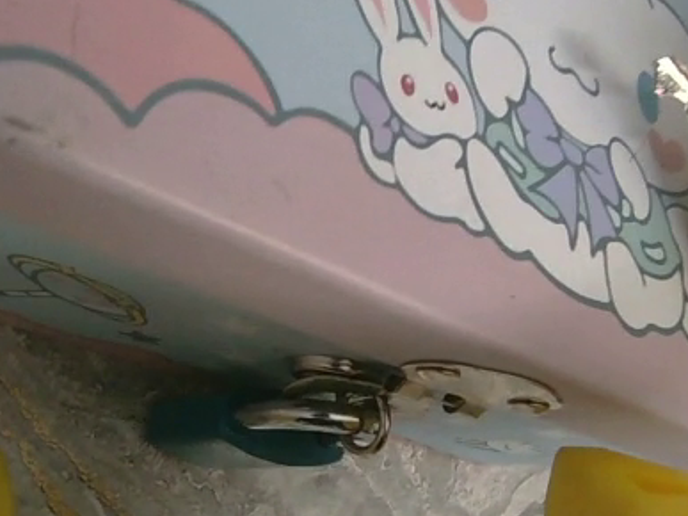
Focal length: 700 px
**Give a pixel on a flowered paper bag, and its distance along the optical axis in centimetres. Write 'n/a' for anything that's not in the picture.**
n/a

